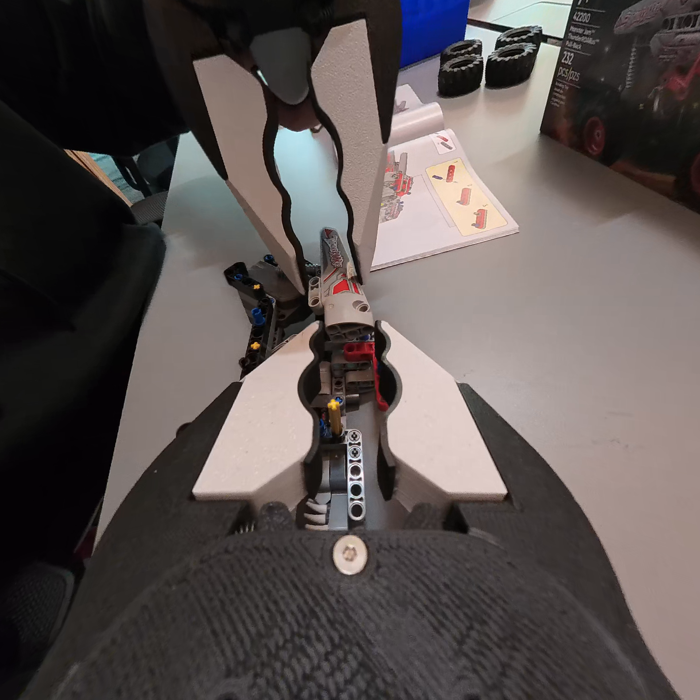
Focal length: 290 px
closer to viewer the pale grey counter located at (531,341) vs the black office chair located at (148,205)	The pale grey counter.
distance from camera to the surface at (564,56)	0.247 meters.
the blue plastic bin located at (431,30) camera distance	0.465 meters.
